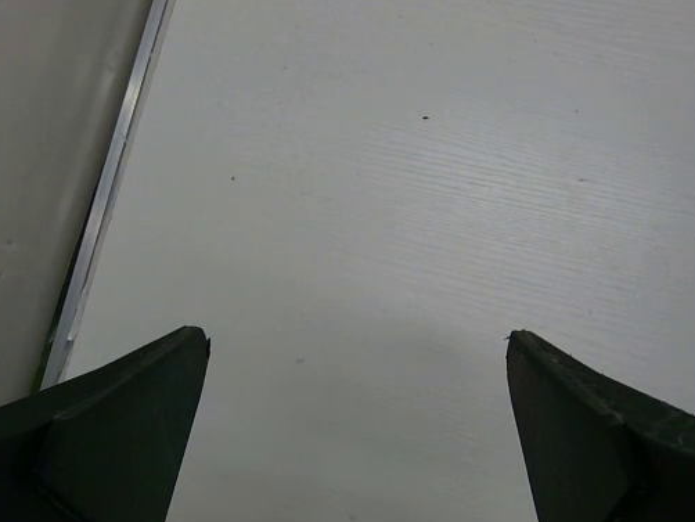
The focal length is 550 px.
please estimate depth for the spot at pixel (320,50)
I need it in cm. 37.9 cm.
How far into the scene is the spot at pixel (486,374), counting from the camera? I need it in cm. 34.0 cm.
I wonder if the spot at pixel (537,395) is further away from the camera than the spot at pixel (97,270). No.
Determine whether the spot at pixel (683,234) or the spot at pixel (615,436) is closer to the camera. The spot at pixel (615,436).
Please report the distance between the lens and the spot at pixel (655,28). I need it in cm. 35.2 cm.
